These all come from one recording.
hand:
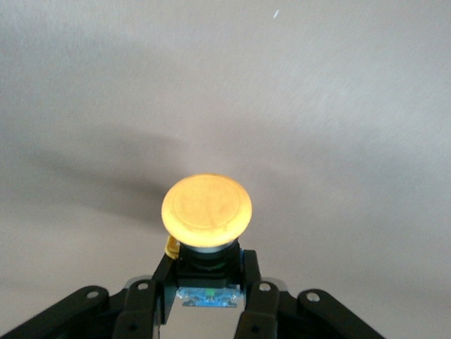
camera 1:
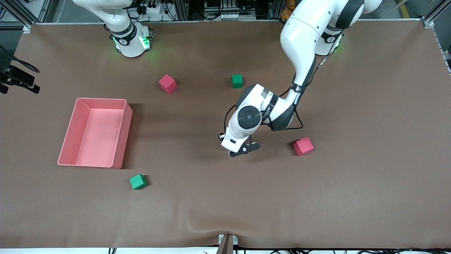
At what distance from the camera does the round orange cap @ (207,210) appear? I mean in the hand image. 11.0cm.
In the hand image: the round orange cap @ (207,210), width 3.7cm.
